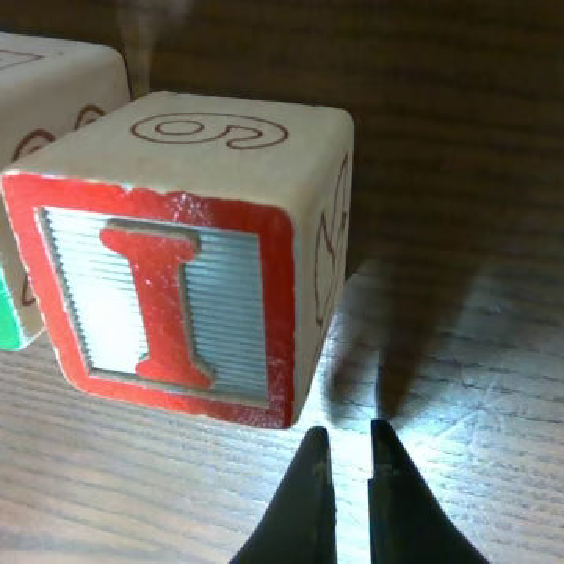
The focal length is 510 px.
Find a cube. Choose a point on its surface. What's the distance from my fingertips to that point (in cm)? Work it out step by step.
Where the fingertips would meet: pixel (333, 466), depth ≈ 9.5 cm
Cube: pixel (177, 209), depth ≈ 4.6 cm
Ahead = object depth − fingertip depth = 4.6 − 9.5 = -4.9 cm
Right of the fingertips ≈ -1.4 cm
Down from the fingertips ≈ -4.1 cm
Distance = √(ahead² + right² + down²) = √((-4.9)² + (-1.4)² + (-4.1)²) = 6.5 cm
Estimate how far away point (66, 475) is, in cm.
13.4
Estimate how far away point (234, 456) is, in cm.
11.5
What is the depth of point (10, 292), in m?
0.056
